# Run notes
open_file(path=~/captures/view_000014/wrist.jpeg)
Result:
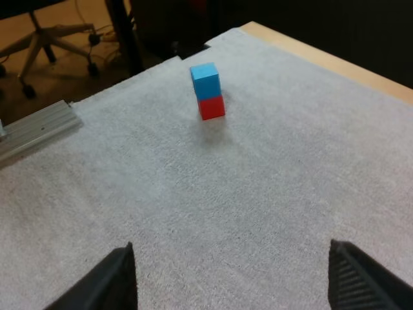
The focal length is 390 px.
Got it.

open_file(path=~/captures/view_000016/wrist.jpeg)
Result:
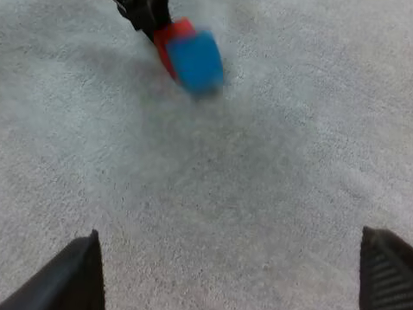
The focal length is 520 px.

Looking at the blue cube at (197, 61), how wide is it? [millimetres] 45 mm
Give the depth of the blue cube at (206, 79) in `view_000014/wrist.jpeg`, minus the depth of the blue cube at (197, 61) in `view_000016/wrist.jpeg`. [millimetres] 109 mm
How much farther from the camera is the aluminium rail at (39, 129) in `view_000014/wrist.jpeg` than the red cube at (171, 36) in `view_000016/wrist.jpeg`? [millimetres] 163 mm
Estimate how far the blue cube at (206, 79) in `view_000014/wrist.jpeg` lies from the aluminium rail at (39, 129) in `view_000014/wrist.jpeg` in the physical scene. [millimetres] 300 mm
